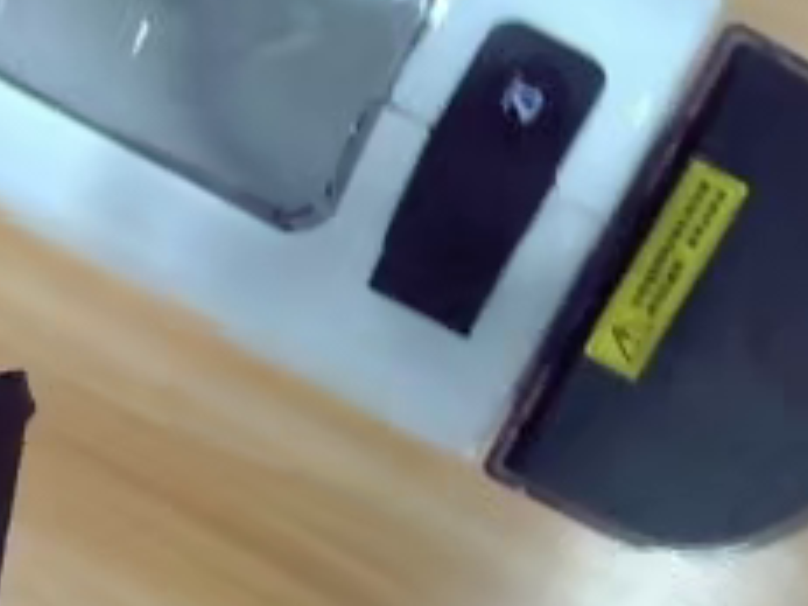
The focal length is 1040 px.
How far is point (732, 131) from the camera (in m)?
0.209
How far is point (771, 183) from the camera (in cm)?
20.9
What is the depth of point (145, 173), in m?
0.176
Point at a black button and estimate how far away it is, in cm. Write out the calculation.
Location: (480, 190)
Opposite edges: (417, 309), (551, 39)
Apparent size = √((551 − 417)² + (309 − 39)²) = 301 px
Actual size ≈ 4.7 cm
Distance from the camera = focal length × actual size ÷ apparent size = 1040 × 4.7 ÷ 301 = 16.2 cm
